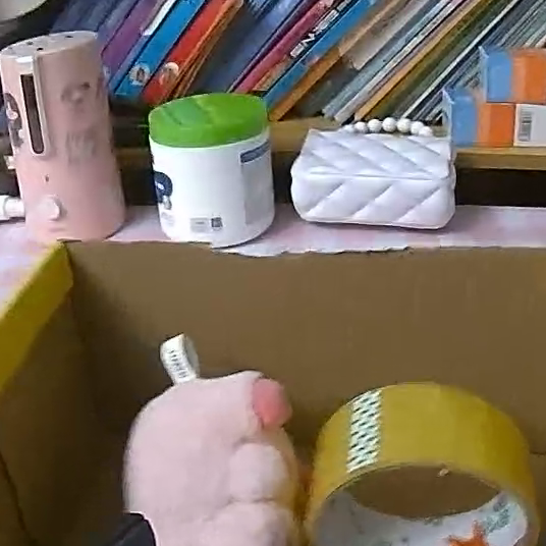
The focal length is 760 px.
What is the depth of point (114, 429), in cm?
40.0
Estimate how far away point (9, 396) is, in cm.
29.2
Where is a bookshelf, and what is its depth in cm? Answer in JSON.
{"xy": [375, 3], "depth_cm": 64.5}
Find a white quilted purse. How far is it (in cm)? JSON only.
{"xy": [375, 176], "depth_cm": 57.6}
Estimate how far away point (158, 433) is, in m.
0.304
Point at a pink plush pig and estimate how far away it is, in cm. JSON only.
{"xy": [217, 484], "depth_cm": 28.9}
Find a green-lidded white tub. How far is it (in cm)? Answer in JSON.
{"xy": [212, 168], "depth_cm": 54.7}
